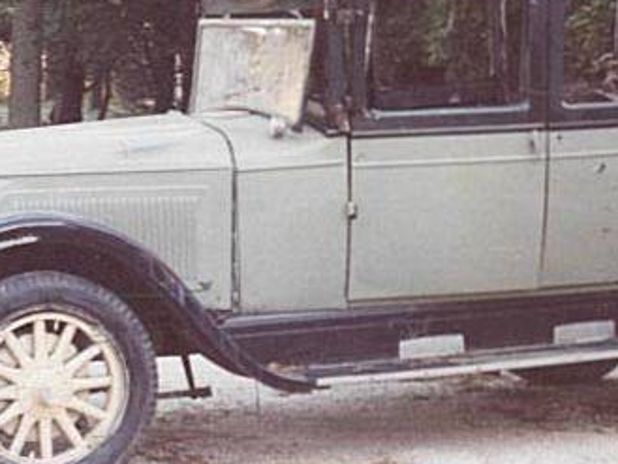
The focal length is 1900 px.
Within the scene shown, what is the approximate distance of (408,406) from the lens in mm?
8065

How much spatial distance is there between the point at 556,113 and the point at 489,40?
41 cm

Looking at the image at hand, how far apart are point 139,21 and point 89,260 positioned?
41.1 ft

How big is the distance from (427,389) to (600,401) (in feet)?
2.54

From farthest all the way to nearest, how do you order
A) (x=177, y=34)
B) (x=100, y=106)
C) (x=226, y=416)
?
(x=100, y=106) → (x=177, y=34) → (x=226, y=416)

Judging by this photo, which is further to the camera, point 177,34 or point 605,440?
point 177,34

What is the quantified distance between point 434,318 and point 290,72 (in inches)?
41.7

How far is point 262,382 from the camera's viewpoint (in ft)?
22.4

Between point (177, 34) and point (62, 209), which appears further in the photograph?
point (177, 34)

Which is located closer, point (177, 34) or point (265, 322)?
point (265, 322)

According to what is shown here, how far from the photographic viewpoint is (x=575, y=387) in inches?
332

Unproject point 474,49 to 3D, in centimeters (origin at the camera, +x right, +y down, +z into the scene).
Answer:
(116, -128, 1327)

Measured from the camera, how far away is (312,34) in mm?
6872

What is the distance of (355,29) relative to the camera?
684 cm

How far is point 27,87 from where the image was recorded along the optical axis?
733 inches

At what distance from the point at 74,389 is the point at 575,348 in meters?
1.97

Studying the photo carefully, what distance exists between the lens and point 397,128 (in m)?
6.90

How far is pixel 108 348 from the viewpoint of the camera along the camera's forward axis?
6.48 meters

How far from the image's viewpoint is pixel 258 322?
22.5 ft

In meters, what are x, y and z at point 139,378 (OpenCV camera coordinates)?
(-0.58, 0.50, 6.50)

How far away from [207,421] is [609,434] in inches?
64.3

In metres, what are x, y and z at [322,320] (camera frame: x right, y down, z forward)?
(0.05, 0.32, 6.91)

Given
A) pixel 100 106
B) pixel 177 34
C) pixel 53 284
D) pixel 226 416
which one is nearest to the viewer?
pixel 53 284
